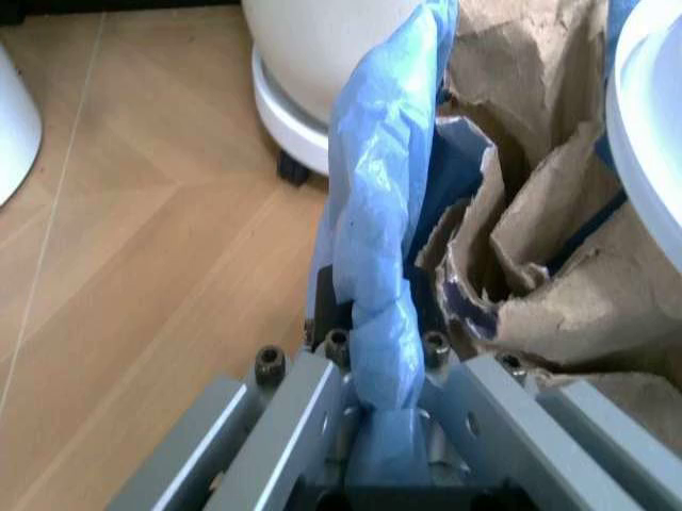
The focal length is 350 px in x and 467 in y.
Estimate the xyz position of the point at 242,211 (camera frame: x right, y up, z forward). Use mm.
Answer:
(-162, 58, 585)

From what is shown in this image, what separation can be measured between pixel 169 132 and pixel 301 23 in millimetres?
388

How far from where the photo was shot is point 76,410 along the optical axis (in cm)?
43.8

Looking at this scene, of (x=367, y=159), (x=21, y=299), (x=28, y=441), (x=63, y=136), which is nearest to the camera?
(x=367, y=159)

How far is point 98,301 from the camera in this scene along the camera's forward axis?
50.0 centimetres

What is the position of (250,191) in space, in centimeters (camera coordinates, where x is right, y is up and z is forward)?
(-15.3, 8.7, 60.6)

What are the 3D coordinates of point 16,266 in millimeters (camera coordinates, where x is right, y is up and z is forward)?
(-482, -11, 514)

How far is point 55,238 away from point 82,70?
1.089ft

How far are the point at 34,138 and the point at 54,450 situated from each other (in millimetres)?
427

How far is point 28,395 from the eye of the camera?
0.44 meters

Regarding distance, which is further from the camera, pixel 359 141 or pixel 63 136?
pixel 63 136

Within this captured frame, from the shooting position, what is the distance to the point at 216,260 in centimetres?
54.4

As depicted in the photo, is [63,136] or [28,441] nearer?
[28,441]

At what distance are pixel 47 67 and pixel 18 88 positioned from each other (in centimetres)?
15.9

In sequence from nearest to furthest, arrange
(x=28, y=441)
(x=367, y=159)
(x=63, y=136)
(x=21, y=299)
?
(x=367, y=159), (x=28, y=441), (x=21, y=299), (x=63, y=136)

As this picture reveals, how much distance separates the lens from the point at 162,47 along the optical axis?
2.494ft

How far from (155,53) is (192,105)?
0.540 feet

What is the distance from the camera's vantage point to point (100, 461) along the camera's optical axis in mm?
416

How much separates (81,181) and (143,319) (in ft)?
0.82

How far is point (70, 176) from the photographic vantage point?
0.59m

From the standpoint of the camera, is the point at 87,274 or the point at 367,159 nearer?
the point at 367,159

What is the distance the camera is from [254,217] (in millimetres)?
581

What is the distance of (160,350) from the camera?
0.48m
